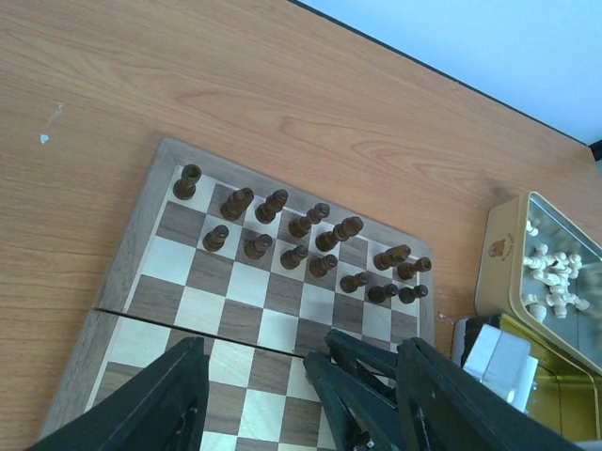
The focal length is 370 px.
Question: Tell me how far into the scene pixel (x=30, y=435) sits, measured from the camera.
[A] 21.5 cm
[B] 11.5 cm
[C] 6.1 cm
Answer: [A]

Question: Looking at this photo, is pixel (x=195, y=96) or pixel (x=454, y=64) farther from where the picture was taken?
[A] pixel (x=454, y=64)
[B] pixel (x=195, y=96)
Answer: [A]

Question: Which is closest to the camera between pixel (x=206, y=185) and pixel (x=372, y=71)?
[A] pixel (x=372, y=71)
[B] pixel (x=206, y=185)
Answer: [B]

Question: What's the as-the-crow-flies distance from pixel (x=206, y=185) to pixel (x=510, y=118)?
[A] 18.1 cm
[B] 32.4 cm
[C] 58.0 cm
[D] 10.1 cm
Answer: [C]

Question: Order pixel (x=510, y=118) and pixel (x=352, y=172) by distance to the camera: which is closest?
[A] pixel (x=510, y=118)
[B] pixel (x=352, y=172)
Answer: [B]

